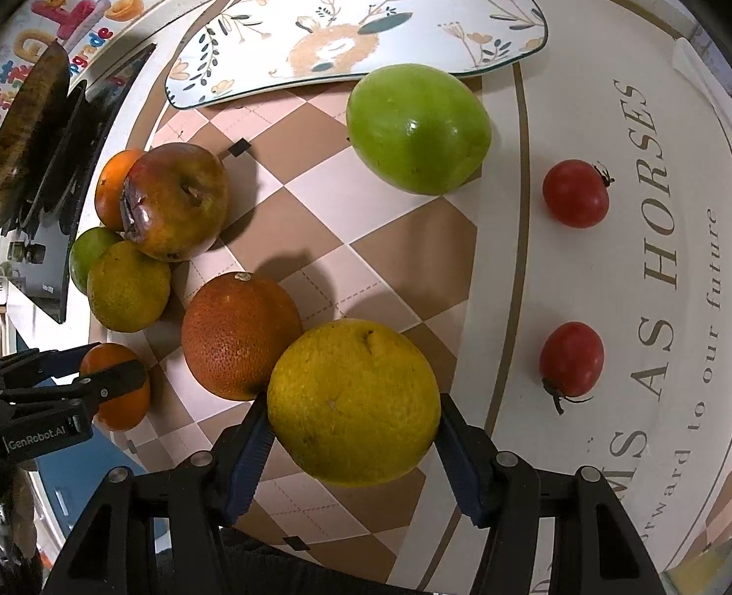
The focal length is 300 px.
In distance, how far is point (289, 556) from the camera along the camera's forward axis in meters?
0.141

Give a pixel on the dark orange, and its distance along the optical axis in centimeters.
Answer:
(240, 335), 10.3 centimeters

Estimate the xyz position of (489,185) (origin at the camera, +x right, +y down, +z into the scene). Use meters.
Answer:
(0.059, -0.054, 0.130)

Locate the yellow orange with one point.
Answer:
(353, 402)

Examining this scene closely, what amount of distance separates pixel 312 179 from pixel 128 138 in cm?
24.6

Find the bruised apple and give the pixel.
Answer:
(176, 202)

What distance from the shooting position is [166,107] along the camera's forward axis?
19.8cm

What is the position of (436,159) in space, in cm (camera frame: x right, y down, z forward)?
(2.5, -4.9, 9.7)

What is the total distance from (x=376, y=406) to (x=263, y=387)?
51mm

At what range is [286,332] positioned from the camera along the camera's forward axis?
11.3 cm

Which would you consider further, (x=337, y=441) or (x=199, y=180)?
(x=199, y=180)

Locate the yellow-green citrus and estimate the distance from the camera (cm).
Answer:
(127, 287), 13.3 cm

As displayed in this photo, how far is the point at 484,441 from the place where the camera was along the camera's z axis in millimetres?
78

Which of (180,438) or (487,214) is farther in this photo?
(180,438)

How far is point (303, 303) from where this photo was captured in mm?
149

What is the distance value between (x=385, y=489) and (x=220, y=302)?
0.118 m

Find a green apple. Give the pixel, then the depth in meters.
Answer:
[417,129], 0.092 meters

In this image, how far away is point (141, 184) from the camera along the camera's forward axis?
10.6 centimetres

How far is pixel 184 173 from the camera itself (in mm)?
119

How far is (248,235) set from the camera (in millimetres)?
159

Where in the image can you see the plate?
(355, 34)

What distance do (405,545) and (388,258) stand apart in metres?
0.154

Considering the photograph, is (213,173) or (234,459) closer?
(234,459)
